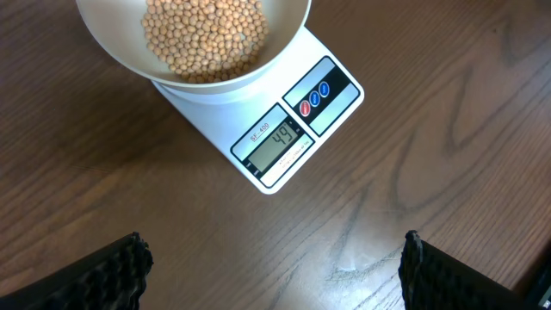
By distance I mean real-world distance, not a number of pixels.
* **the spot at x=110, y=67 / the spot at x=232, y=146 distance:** 154mm
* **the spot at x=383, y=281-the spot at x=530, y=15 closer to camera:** the spot at x=383, y=281
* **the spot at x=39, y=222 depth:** 260mm
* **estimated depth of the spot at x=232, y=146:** 266mm
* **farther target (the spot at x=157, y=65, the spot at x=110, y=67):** the spot at x=110, y=67
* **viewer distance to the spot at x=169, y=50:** 248mm
